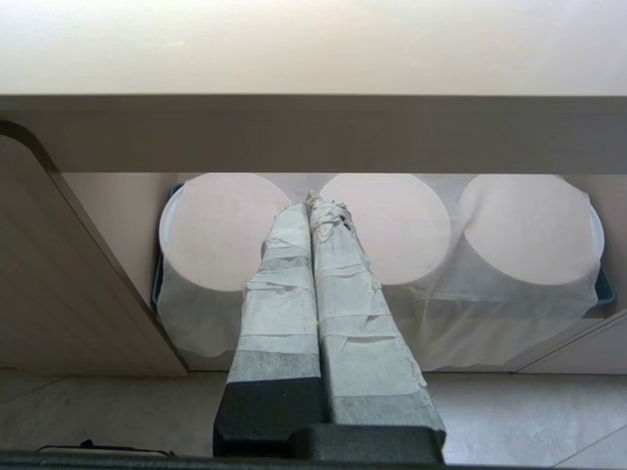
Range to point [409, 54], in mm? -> around 337mm
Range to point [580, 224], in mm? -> around 779mm
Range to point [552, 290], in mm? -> around 729mm
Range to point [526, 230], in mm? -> around 764mm
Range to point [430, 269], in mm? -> around 709mm
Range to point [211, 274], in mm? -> around 678mm
